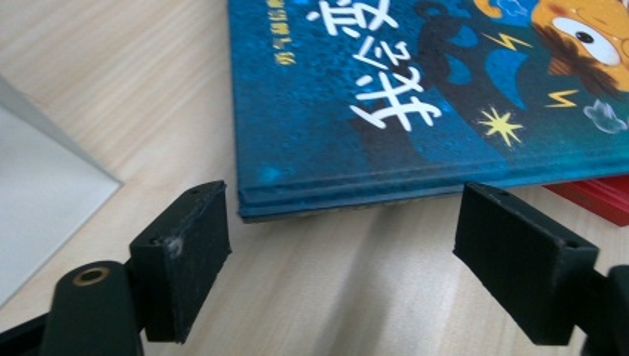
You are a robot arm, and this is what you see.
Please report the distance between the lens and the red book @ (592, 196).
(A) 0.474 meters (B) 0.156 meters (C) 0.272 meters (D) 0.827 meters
(B)
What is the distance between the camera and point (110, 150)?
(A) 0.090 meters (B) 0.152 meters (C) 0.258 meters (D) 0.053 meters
(B)
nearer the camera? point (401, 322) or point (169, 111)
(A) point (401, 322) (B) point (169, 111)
(A)
